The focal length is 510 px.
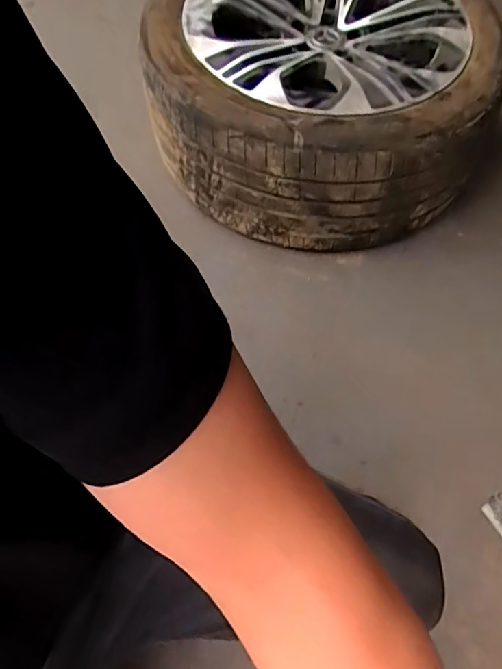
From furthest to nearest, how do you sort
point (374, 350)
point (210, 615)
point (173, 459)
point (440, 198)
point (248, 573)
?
point (440, 198)
point (374, 350)
point (210, 615)
point (248, 573)
point (173, 459)

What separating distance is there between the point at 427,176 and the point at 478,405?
0.398 m

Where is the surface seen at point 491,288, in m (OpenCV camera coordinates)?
(0.449, -0.084, 0.943)

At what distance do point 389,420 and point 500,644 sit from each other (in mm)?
352

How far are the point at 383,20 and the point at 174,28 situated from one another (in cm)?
39.4

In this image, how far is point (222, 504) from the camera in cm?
18.9

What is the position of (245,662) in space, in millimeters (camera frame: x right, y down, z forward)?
(-8, 427, 624)

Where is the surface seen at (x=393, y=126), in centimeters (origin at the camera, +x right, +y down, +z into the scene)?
(21.8, -31.3, 80.7)

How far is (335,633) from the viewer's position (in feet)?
0.654

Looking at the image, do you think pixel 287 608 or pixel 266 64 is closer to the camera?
pixel 287 608

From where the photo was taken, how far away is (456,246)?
103.6cm

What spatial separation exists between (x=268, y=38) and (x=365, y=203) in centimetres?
37.1

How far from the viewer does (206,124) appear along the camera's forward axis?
2.805 ft

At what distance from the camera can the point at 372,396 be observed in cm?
83.9

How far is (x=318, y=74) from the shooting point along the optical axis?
3.284 feet

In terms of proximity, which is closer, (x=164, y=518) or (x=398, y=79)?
(x=164, y=518)

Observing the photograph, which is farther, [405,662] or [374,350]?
[374,350]

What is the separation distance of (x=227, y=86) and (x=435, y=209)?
43.5 cm

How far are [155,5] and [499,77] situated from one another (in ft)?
2.029

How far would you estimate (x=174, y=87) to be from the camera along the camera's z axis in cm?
91.0

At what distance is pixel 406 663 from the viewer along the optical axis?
0.198 m

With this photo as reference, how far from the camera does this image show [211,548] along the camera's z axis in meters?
0.198

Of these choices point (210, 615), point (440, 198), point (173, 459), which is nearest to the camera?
point (173, 459)
